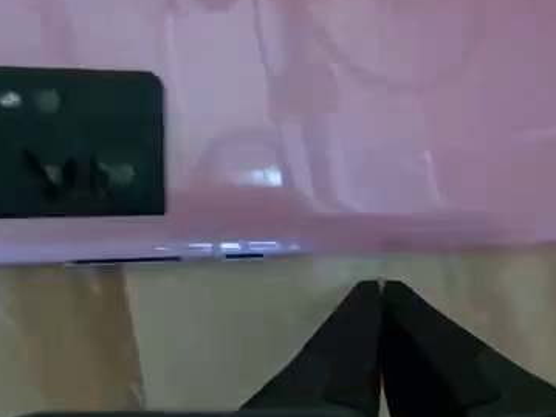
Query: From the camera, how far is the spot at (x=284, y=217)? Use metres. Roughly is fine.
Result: About 0.10 m
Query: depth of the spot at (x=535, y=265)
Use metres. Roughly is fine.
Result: About 0.11 m
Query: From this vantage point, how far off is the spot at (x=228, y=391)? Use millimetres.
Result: About 101 mm
